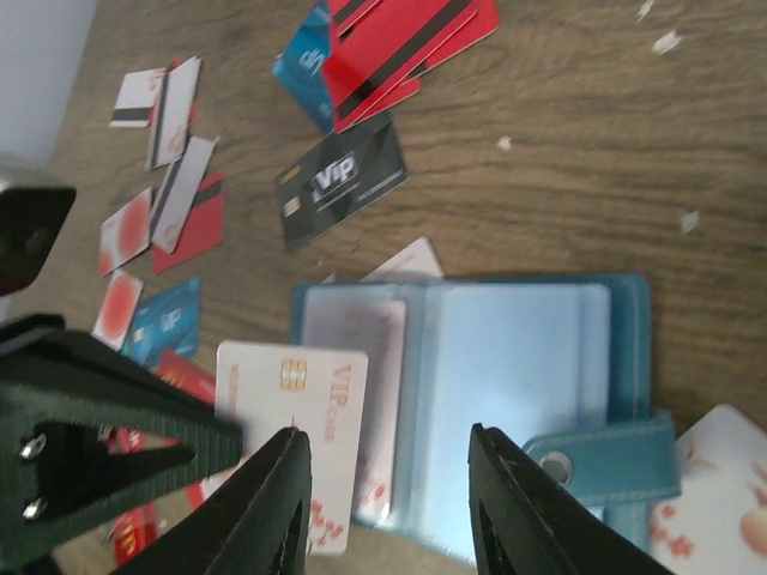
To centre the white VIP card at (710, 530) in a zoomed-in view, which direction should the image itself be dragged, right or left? Left.
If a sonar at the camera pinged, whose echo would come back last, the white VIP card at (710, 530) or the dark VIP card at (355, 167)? The dark VIP card.
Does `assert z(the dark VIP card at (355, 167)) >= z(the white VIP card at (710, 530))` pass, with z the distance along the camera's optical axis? Yes.
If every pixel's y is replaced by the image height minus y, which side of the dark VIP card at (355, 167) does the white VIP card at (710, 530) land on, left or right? Right.
